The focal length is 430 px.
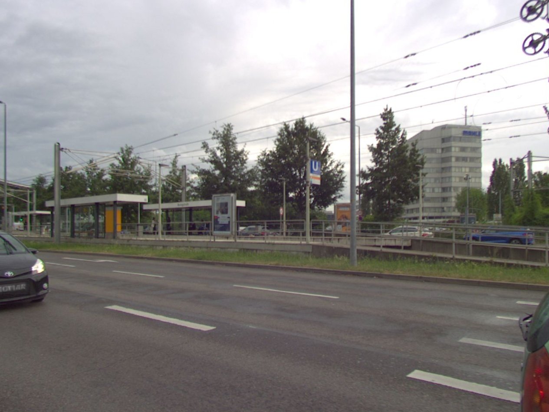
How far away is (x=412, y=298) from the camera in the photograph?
333 inches

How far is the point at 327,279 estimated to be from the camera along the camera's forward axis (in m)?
11.7

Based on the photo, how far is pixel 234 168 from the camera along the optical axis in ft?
180

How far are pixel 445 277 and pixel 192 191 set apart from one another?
52.9m

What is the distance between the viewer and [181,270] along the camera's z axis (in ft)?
48.3

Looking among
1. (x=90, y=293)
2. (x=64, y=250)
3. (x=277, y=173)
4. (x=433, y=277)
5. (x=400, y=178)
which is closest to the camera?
(x=90, y=293)

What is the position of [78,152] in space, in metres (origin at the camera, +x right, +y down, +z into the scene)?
(-14.14, -3.77, 31.33)

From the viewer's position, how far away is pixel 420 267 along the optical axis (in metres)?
12.4

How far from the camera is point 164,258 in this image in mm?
18826

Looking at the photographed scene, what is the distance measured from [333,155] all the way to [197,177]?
17638 millimetres

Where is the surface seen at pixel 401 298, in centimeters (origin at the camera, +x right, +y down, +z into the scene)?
(256, 180, 866)

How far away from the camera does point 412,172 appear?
38991 millimetres

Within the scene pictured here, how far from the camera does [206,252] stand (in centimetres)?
1919

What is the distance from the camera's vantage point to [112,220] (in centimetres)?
2685

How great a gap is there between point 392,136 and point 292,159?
32.6ft

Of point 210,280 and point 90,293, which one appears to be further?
point 210,280

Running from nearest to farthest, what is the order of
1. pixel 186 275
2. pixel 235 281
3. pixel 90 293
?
pixel 90 293, pixel 235 281, pixel 186 275

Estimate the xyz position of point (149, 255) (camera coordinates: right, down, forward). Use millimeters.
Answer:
(-5880, 2265, 20338)

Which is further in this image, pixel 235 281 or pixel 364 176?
pixel 364 176

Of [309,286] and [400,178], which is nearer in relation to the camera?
[309,286]

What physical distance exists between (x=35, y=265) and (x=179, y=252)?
37.7 ft

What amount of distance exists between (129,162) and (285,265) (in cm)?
6242

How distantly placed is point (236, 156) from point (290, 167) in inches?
464
